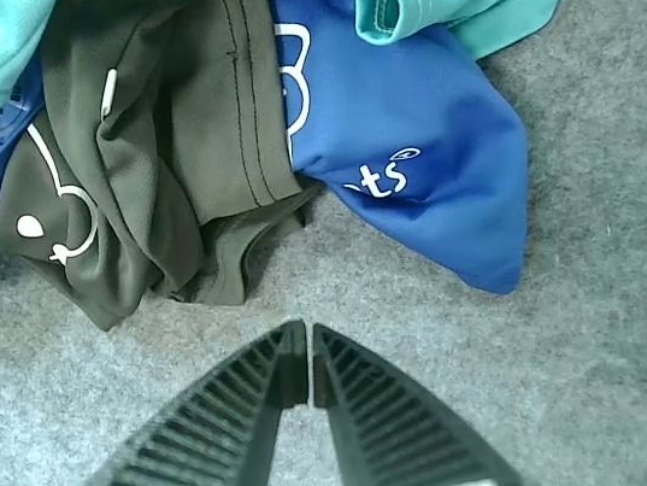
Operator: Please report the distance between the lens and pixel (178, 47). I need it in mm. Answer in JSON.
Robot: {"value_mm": 217}
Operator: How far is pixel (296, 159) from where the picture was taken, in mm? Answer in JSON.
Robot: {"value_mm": 208}
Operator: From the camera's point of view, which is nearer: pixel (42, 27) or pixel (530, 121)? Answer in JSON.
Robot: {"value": "pixel (42, 27)"}
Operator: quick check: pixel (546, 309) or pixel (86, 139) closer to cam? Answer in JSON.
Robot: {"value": "pixel (86, 139)"}
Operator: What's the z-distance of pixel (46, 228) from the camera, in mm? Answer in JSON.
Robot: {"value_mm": 233}
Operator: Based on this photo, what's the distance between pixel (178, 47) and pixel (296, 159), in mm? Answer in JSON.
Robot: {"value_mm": 65}
